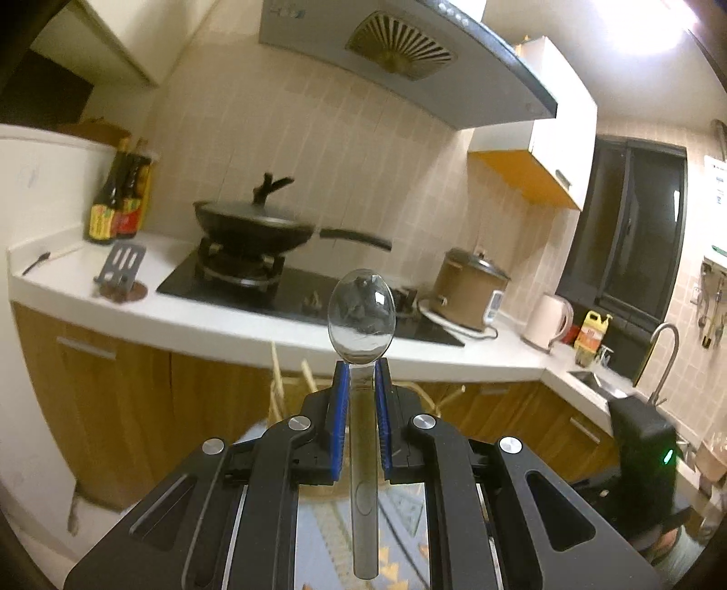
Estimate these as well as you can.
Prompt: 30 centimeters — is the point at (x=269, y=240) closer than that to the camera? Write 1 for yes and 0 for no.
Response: 0

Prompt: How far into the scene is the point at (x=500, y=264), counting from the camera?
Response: Estimated at 136.0 centimeters.

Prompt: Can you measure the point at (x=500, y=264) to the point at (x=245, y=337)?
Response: 135.1 centimeters or so.

